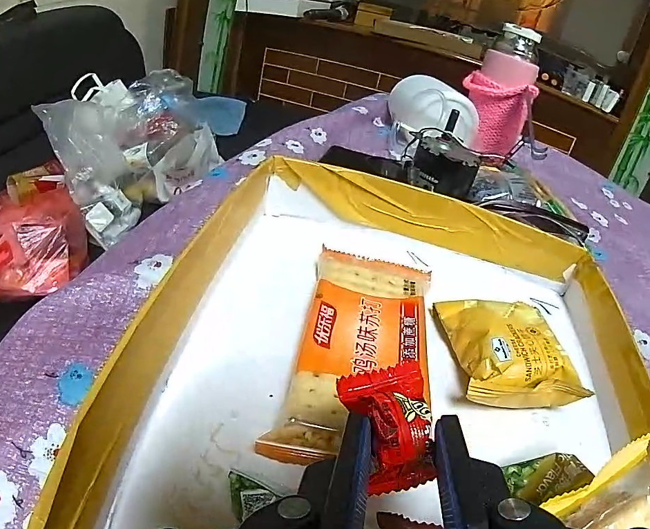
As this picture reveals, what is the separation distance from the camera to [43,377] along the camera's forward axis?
158 millimetres

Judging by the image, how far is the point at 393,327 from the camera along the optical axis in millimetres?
194

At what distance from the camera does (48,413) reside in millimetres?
145

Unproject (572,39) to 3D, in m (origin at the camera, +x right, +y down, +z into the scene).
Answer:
(0.738, -0.752, 1.044)

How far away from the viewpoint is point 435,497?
0.146 metres

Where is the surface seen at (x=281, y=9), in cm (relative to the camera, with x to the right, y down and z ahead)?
(-15.9, -75.8, 109.8)

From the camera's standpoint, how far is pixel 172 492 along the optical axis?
13.3 centimetres

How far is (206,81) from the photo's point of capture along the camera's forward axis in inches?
59.04

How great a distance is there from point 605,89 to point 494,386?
1193mm

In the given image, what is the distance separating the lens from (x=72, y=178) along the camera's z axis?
0.724m

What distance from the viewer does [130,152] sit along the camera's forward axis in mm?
895

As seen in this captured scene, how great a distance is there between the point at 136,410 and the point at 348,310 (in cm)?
10.5

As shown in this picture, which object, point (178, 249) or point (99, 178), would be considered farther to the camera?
point (99, 178)

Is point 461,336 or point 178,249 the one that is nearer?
point 461,336

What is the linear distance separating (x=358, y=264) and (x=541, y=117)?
1.098m

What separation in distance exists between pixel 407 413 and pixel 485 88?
1.466 feet

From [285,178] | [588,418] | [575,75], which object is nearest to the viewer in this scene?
[588,418]

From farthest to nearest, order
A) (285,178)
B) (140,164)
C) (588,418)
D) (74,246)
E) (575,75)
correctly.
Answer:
(575,75)
(140,164)
(74,246)
(285,178)
(588,418)

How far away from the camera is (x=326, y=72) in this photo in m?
1.184

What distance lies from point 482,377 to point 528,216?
0.215 metres

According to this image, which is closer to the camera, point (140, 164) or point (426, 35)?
point (140, 164)

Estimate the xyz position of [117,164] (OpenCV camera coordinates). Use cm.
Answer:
(-45.5, -22.4, 83.0)

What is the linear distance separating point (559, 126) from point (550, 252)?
101.3 centimetres
